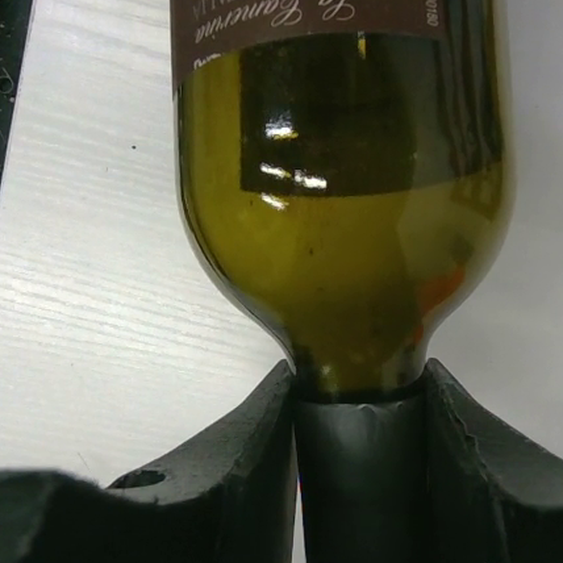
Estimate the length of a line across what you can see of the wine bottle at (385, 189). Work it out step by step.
Real size ≈ 6.7 cm
Endpoints: (181, 197), (507, 185)
Apparent size = √((507 − 181)² + (197 − 185)²) = 326 px
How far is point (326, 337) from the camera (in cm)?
11.3
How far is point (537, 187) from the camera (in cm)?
21.9
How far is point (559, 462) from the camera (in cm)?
8.2
